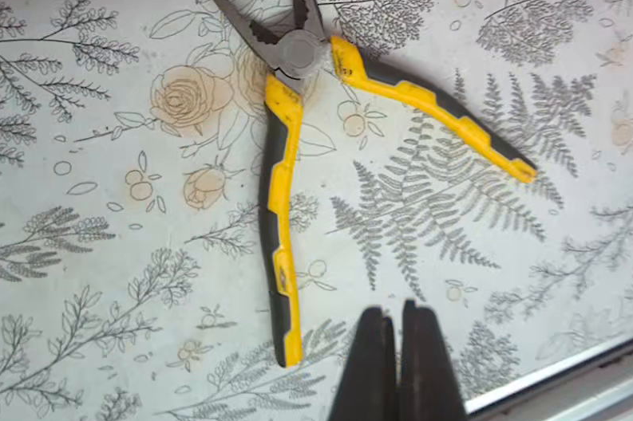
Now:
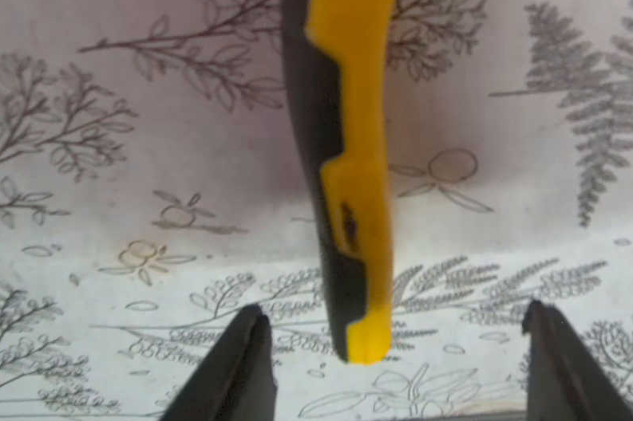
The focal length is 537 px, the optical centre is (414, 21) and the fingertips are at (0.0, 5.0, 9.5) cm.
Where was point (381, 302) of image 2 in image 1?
[298, 342]
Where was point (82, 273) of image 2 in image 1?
[158, 370]
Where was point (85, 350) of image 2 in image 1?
out of view
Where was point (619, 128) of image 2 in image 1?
[372, 239]
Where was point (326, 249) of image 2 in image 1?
[273, 325]
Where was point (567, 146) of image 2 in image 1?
[356, 250]
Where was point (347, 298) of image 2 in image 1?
[282, 329]
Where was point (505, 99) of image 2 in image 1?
[330, 234]
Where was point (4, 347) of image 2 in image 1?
out of view
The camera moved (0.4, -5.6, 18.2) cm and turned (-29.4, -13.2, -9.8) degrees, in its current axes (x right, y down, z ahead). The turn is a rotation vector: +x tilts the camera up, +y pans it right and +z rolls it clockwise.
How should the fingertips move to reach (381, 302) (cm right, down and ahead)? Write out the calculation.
Same point in image 1: (298, 342)
Lens distortion: small, but non-square pixels can throw off triangulation
Depth by eye ~ 8.9 cm
Right of the camera ~ -0.6 cm
Down from the camera ~ 4.4 cm
From the fingertips = (right, down, depth) - fingertips = (-0.6, 4.4, 8.9) - (0.0, 5.0, 9.5) = (-0.6, -0.6, -0.6) cm
Between the fingers? yes
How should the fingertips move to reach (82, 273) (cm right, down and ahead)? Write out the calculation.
Same point in image 1: (158, 370)
Lens distortion: small, but non-square pixels can throw off triangulation
Depth by eye ~ 10.4 cm
Right of the camera ~ -6.4 cm
Down from the camera ~ 4.6 cm
From the fingertips = (right, down, depth) - fingertips = (-6.4, 4.6, 10.4) - (0.0, 5.0, 9.5) = (-6.4, -0.4, 0.9) cm
Between the fingers? no
